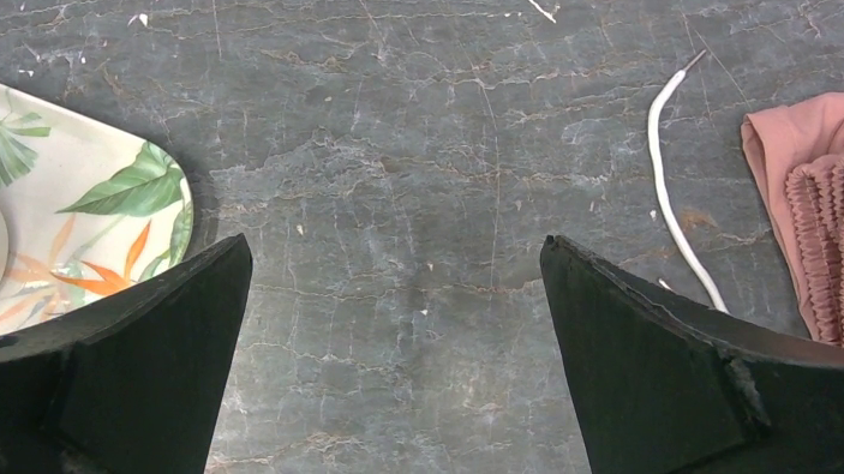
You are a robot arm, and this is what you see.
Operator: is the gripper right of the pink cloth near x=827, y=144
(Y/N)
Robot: N.
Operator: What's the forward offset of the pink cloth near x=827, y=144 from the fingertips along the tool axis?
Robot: About 10.8 cm.
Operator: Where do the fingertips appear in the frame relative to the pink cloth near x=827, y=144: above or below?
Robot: Below.
